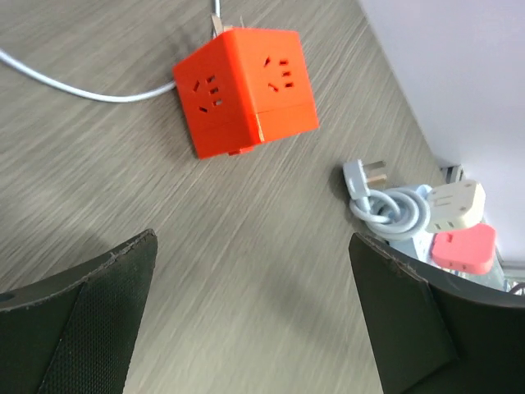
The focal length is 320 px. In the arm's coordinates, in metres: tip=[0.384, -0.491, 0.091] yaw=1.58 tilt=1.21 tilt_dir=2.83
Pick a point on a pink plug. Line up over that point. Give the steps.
Pink plug: pixel (467, 249)
Where the gripper would land: (187, 246)
Error right in the picture ≈ 0.299 m
Error up in the picture ≈ 0.004 m
Picture right, in the arm's axes = (cos(yaw), sin(yaw)) = (cos(1.58), sin(1.58)) = (-0.009, 1.000)
Picture up, in the arm's axes = (-sin(yaw), cos(yaw)) = (-1.000, -0.009)
Move = error right · picture right + error up · picture up = 0.299 · (-0.009, 1.000) + 0.004 · (-1.000, -0.009) = (-0.007, 0.299) m
New position = tip + move = (0.384, -0.491) + (-0.007, 0.299) = (0.377, -0.192) m
Distance to move = √((-0.007)² + 0.299²) = 0.299 m
Lined up before moving (within 0.02 m)? 0.299 ≥ 0.02, so no
